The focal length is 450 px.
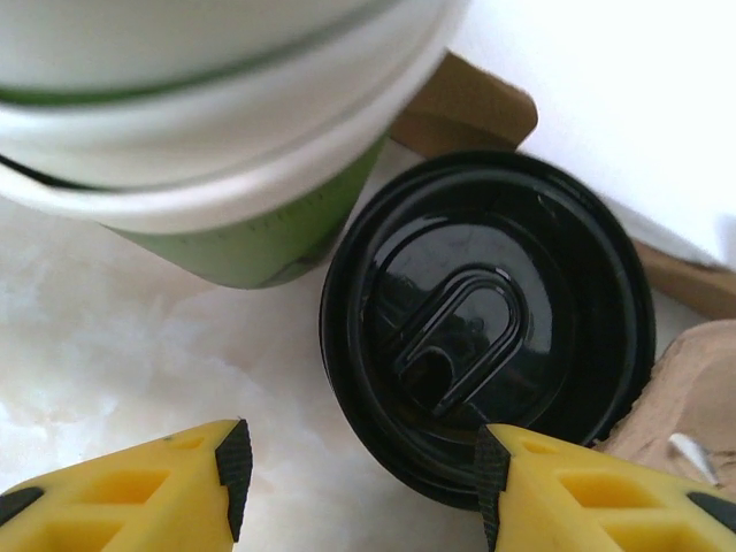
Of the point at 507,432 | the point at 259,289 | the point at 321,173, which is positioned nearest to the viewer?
the point at 321,173

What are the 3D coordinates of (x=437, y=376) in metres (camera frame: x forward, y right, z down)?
(0.123, 0.021, 0.026)

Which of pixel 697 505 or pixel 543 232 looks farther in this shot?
pixel 543 232

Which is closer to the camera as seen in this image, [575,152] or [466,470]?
[466,470]

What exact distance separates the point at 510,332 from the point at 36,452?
148 mm

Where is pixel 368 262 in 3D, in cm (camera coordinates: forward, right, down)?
(10.9, 0.2, -0.4)

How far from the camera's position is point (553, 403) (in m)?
0.126

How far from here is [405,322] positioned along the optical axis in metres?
0.123

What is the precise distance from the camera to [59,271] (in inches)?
5.98

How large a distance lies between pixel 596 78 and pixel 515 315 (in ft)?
0.308

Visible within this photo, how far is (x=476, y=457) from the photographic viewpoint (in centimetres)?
9.5

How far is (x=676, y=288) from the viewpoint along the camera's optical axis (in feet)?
0.543

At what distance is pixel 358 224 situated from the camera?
11.0 centimetres

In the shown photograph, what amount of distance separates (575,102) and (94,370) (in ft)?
0.605

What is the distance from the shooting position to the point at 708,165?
6.05 inches

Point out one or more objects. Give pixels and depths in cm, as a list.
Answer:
- desk [115,345]: 14.8 cm
- black lid [489,328]: 12.9 cm

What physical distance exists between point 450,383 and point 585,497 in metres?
0.052

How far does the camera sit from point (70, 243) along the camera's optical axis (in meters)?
0.155
